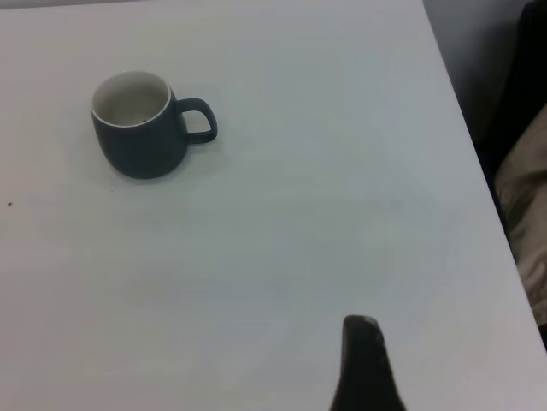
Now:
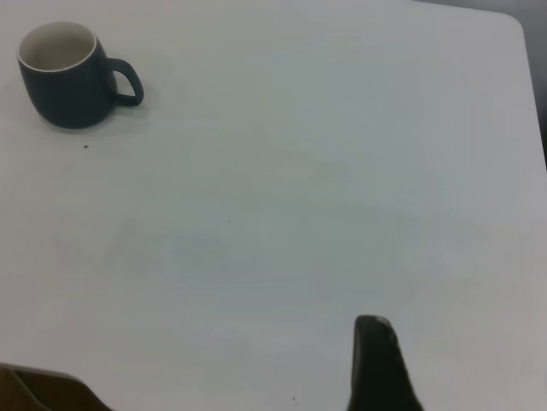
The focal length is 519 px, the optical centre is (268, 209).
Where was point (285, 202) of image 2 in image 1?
[224, 218]
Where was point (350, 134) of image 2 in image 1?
[276, 137]
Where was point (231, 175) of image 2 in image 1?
[165, 202]
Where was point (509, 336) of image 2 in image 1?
[463, 302]
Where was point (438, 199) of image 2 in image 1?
[371, 183]
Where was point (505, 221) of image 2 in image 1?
[438, 191]
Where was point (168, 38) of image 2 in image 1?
[76, 78]
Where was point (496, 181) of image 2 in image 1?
[422, 155]
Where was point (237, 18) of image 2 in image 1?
[142, 44]
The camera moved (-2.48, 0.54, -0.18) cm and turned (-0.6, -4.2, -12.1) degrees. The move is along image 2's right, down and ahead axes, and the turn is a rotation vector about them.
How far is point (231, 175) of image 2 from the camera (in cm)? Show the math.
Same point in image 1: (165, 202)
Lens distortion: small
Corrected for the turn = (165, 202) rotated by (0.6, 4.2, 12.1) degrees = (208, 179)
Parallax in x = 208 − 231 = -23 px
Pixels from centre = 208 − 268 = -60 px
Depth = (focal length × move right − pixels from centre × move ahead) / parallax = (519 × (-2.48) − (-60) × (-0.18)) / (-23) = (-1287.12 − 10.8) / (-23) = -1297.92 / (-23) = 56.4 cm
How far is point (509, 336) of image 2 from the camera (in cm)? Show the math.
Same point in image 1: (463, 302)
Lens distortion: small
Corrected for the turn = (463, 302) rotated by (0.6, 4.2, 12.1) degrees = (483, 343)
Parallax in x = 483 − 509 = -26 px
Pixels from centre = 483 − 268 = 215 px
Depth = (focal length × move right − pixels from centre × move ahead) / parallax = (519 × (-2.48) − 215 × (-0.18)) / (-26) = (-1287.12 − (-38.7)) / (-26) = -1248.42 / (-26) = 48.0 cm
